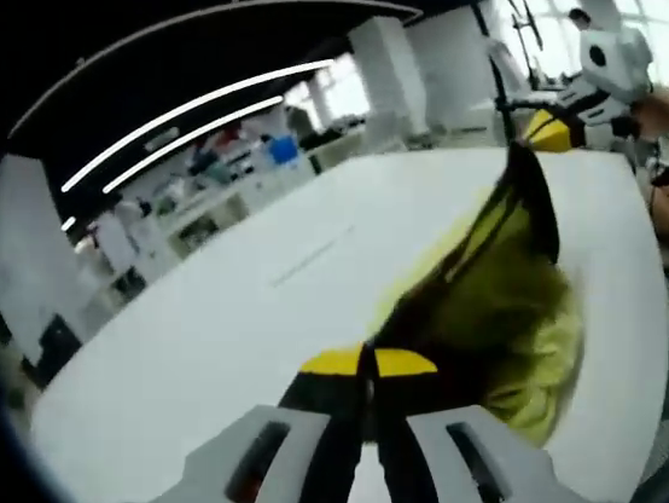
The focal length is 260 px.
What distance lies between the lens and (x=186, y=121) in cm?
477.8

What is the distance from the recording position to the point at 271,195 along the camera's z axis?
233.2cm

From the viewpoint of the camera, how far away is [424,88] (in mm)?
3667

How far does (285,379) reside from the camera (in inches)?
10.76

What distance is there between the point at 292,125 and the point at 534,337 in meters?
4.771

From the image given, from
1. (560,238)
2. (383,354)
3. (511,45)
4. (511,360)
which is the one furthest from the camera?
(511,45)

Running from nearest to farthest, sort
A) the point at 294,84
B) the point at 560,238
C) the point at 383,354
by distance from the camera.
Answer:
the point at 383,354, the point at 560,238, the point at 294,84

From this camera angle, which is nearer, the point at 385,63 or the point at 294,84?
the point at 385,63

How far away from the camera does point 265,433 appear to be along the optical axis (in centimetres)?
5.4

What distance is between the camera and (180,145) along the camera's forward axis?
16.495ft

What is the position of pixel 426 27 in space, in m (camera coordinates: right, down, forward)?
(1.543, -4.103, 3.115)

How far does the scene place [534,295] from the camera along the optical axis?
0.568 ft

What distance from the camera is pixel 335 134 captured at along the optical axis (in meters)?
2.693

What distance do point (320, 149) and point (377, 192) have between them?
207.9 cm

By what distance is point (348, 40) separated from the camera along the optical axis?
12.760 ft

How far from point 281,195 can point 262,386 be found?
2261 mm

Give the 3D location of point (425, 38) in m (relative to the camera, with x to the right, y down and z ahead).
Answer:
(1.544, -3.926, 3.278)

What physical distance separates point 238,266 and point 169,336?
0.250m

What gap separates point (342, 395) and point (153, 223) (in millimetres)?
2357

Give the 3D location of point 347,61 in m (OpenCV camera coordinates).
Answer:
(0.139, -3.889, 4.219)

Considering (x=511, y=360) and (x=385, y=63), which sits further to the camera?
(x=385, y=63)

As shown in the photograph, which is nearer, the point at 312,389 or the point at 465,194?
the point at 312,389

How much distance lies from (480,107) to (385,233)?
2.110 metres
